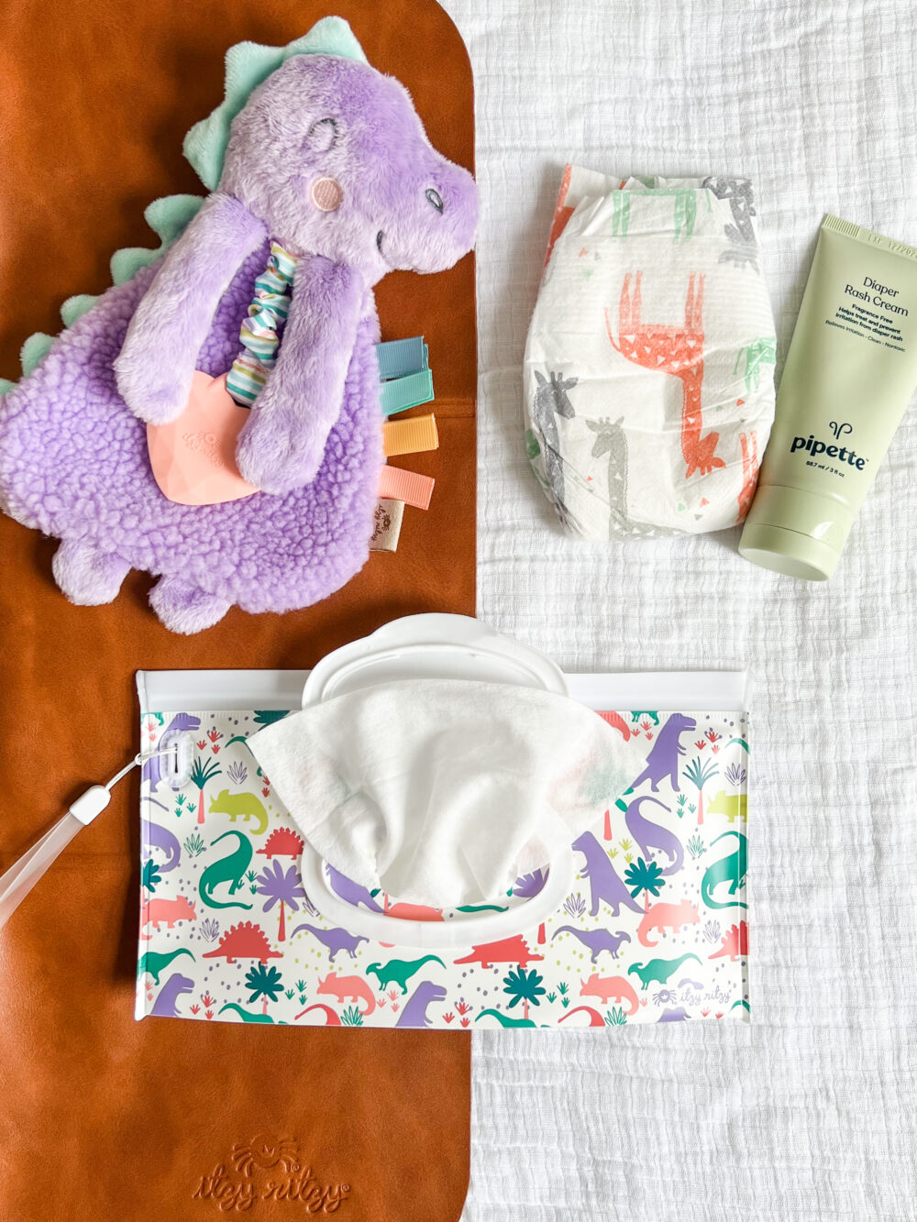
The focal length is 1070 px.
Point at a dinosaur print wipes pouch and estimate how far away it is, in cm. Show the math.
Position in the image: (462, 954)
Endpoints: (145, 886), (746, 872)
Size in pixels = √((746 − 145)² + (886 − 872)²) = 601 px
Real size ≈ 24.4 cm
Distance from the camera = focal length × real size ÷ size in pixels = 1070 × 24.4 ÷ 601 = 43.4 cm
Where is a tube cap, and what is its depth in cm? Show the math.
Position in the image: (795, 532)
Endpoints: (745, 523), (845, 540)
Size in pixels = √((845 − 745)² + (540 − 523)²) = 101 px
Real size ≈ 4.0 cm
Distance from the camera = focal length × real size ÷ size in pixels = 1070 × 4.0 ÷ 101 = 42.4 cm
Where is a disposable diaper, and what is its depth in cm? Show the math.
Position in the image: (649, 357)
Endpoints: (642, 536), (657, 181)
Size in pixels = √((657 − 642)² + (536 − 181)²) = 355 px
Real size ≈ 14.3 cm
Distance from the camera = focal length × real size ÷ size in pixels = 1070 × 14.3 ÷ 355 = 43.1 cm
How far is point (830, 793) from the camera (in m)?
0.451
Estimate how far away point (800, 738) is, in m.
0.450
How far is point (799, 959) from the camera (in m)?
0.448
